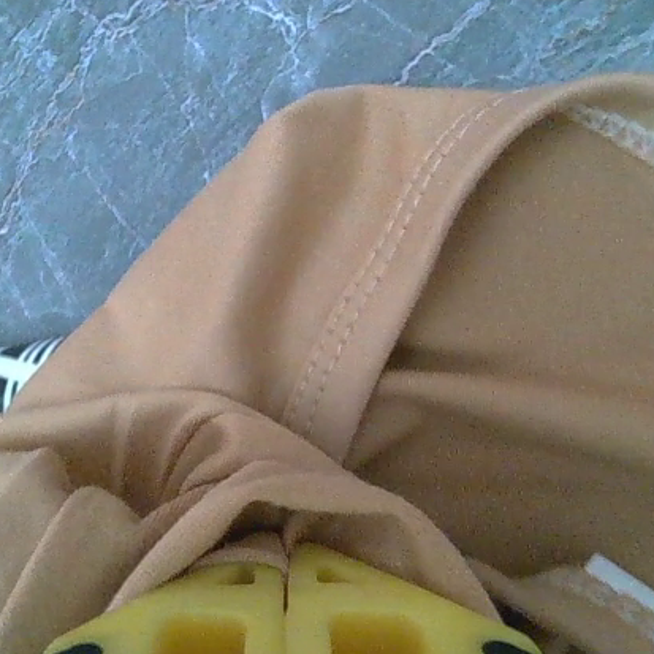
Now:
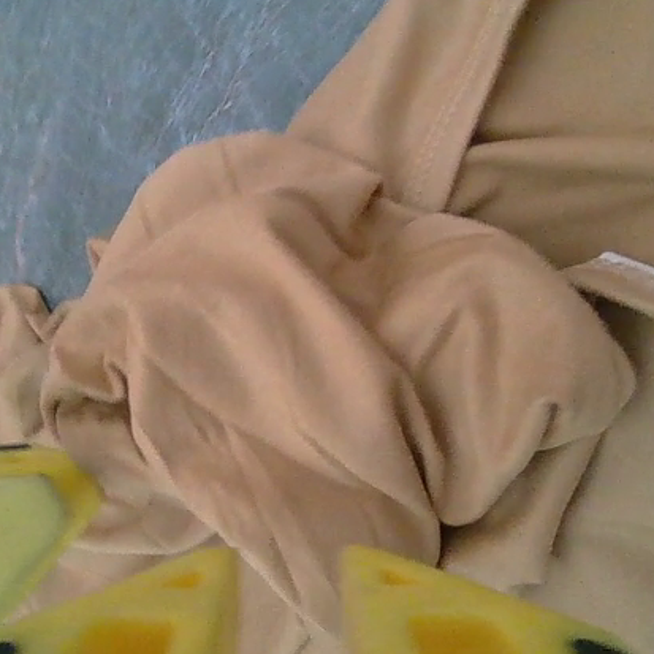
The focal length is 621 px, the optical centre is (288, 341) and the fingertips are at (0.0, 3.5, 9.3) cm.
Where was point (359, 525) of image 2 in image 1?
out of view
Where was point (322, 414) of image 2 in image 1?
out of view
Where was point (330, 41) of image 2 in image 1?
[154, 166]
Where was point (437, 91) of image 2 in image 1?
[331, 282]
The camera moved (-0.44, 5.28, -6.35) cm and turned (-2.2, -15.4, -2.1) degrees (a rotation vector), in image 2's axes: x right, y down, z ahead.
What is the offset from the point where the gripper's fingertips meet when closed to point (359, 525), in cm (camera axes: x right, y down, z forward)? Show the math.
Match in image 1: out of view, so can't triangulate
Depth by eye ≈ 15.1 cm
Right of the camera = (x - centre x) × depth / focal length = (359 - 288) × 15.1 / 621 = 1.7 cm
Down from the camera = (y - centre y) × depth / focal length = (525 - 341) × 15.1 / 621 = 4.5 cm
Offset = (right, down, depth) - fingertips = (1.7, 4.5, 15.1) - (0.0, 3.5, 9.3) = (1.7, 1.0, 5.8) cm
Between the fingers? no
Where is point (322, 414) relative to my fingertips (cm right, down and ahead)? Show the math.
Match in image 1: out of view, so can't triangulate
Depth by eye ≈ 14.4 cm
Right of the camera = (x - centre x) × depth / focal length = (322 - 288) × 14.4 / 621 = 0.8 cm
Down from the camera = (y - centre y) × depth / focal length = (414 - 341) × 14.4 / 621 = 1.7 cm
Offset = (right, down, depth) - fingertips = (0.8, 1.7, 14.4) - (0.0, 3.5, 9.3) = (0.8, -1.8, 5.1) cm
Between the fingers? no
